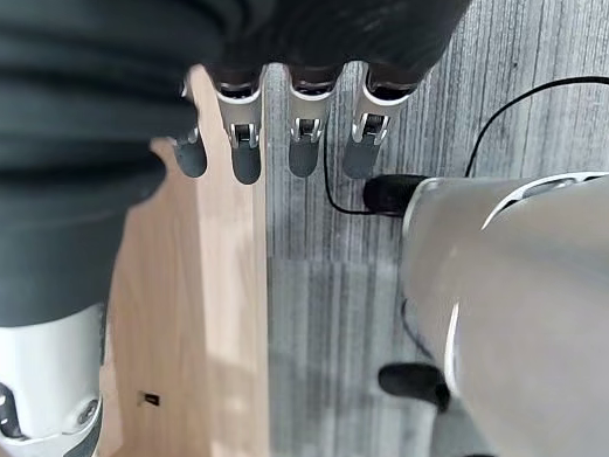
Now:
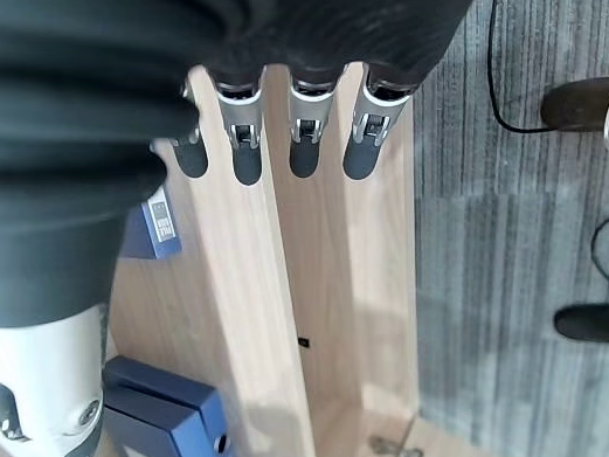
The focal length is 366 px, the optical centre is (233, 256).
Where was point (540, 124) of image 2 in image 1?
[363, 207]
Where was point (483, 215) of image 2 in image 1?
[322, 279]
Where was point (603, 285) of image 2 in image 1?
[413, 347]
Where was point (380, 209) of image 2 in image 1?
[235, 266]
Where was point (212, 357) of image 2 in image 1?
hidden
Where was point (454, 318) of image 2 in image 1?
[299, 373]
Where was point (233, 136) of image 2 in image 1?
on the gripper
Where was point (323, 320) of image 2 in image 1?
[180, 375]
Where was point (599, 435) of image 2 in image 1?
out of view
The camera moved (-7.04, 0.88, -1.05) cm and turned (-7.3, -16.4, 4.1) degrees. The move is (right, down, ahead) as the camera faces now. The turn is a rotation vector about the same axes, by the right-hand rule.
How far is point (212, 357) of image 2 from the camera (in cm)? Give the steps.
Match in image 1: hidden, so can't triangulate
Estimated depth ≈ 47.2 cm
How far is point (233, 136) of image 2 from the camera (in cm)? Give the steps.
Match in image 1: it moves with the camera, so can't triangulate
Estimated depth ≈ 15.3 cm
